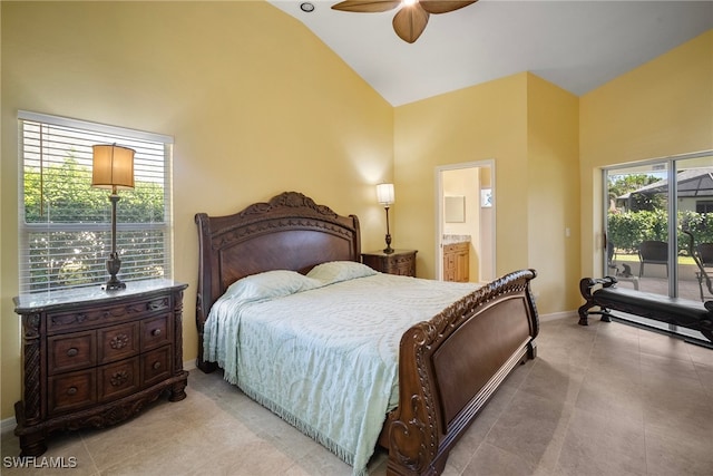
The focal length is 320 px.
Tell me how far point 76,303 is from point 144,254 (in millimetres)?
844

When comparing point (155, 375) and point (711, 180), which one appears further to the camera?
point (711, 180)

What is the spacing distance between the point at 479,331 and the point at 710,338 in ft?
9.04

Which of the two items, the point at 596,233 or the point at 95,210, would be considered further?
the point at 596,233

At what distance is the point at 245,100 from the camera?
3.30 meters

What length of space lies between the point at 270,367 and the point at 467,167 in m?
3.63

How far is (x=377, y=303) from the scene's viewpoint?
2.54 metres

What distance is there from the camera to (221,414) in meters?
2.24

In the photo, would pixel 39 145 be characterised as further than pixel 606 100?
No

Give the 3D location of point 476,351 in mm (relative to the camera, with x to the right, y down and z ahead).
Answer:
(759, 720, 2041)

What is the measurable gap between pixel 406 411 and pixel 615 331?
12.1 feet

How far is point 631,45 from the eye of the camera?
3508 mm

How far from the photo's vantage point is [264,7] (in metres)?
3.43

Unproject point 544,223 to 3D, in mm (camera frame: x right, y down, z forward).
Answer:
(2423, -187, 4156)

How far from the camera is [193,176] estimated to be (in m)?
2.91

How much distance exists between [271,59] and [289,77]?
0.85ft

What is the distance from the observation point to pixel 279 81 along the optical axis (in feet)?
11.8

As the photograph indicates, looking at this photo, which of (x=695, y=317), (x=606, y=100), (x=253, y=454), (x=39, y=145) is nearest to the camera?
(x=253, y=454)

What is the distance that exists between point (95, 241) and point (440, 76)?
13.8ft

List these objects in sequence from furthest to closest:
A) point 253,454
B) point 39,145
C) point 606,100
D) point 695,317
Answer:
point 606,100
point 695,317
point 39,145
point 253,454

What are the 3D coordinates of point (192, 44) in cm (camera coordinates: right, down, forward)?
(-148, -175, 290)

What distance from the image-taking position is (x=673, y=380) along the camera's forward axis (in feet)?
8.68

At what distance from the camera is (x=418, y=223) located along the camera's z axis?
16.4 feet
